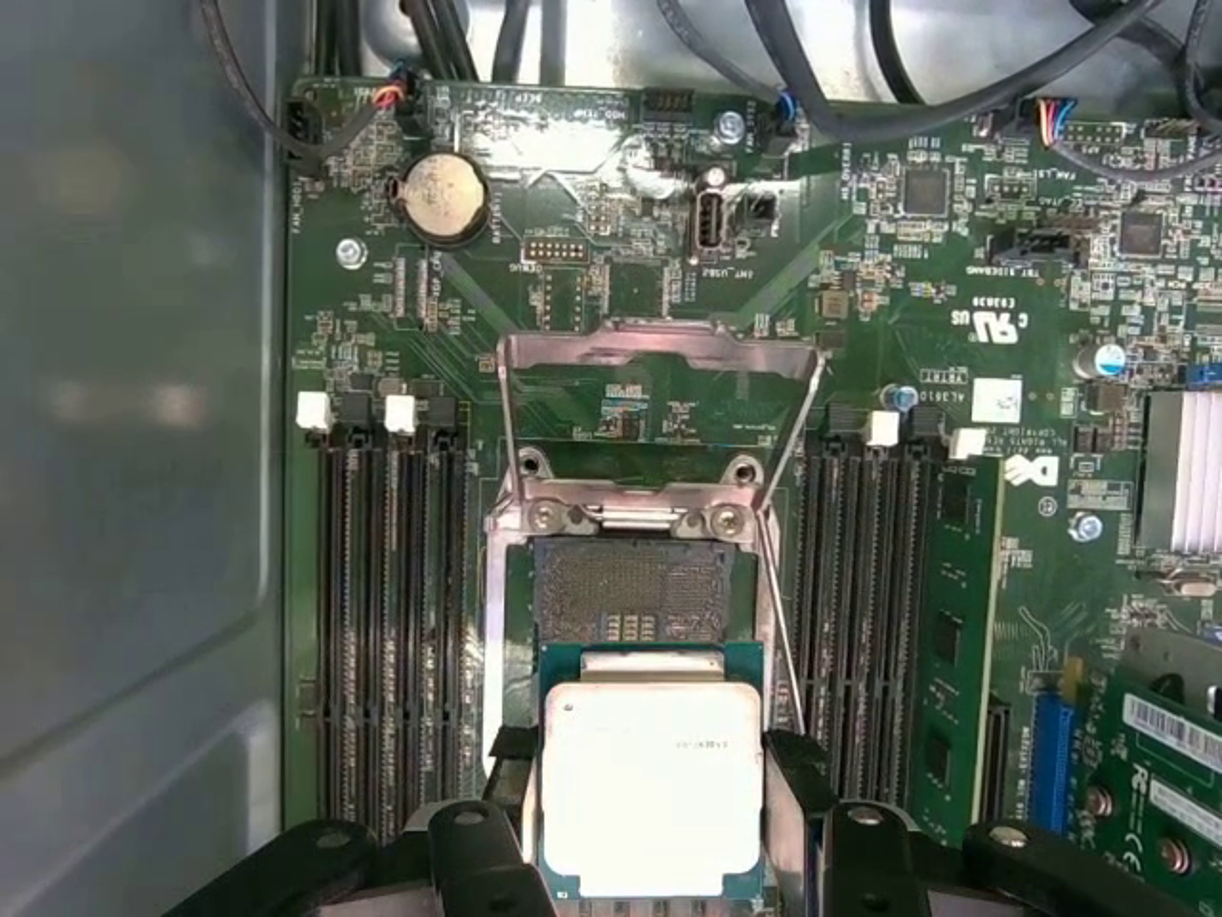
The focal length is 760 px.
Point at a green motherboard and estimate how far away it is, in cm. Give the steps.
Position in the image: (604, 287)
Endpoints: (287, 458), (1143, 466)
Size in the image = √((1143 - 287)² + (466 - 458)²) = 856 px
Actual size ≈ 22.7 cm
Distance from the camera = focal length × actual size / size in the image = 760 × 22.7 / 856 = 20.2 cm
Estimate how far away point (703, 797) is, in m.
0.14
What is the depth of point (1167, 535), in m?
0.19
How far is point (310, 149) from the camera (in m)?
0.18
